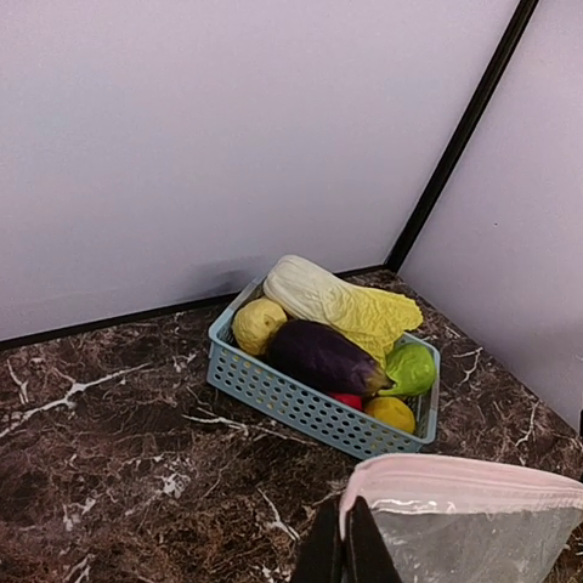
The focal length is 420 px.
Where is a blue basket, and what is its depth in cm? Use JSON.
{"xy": [298, 407], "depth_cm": 48.0}
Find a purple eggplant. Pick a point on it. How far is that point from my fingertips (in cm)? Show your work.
Where the fingertips would meet: at (344, 514), depth ~ 9.2 cm
Purple eggplant: at (322, 355), depth ~ 44.2 cm
Forward = object depth - fingertip depth = 44.2 - 9.2 = 35.0 cm
Right of the fingertips ~ -1.5 cm
Down from the fingertips ~ 1.2 cm
Total distance = sqrt(forward**2 + right**2 + down**2) = sqrt(35.0**2 + (-1.5)**2 + 1.2**2) = 35.1 cm
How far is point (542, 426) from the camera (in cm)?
71.4
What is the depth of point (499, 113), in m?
0.835
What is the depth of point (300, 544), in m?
0.379
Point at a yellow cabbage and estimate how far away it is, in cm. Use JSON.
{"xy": [334, 303], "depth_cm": 51.0}
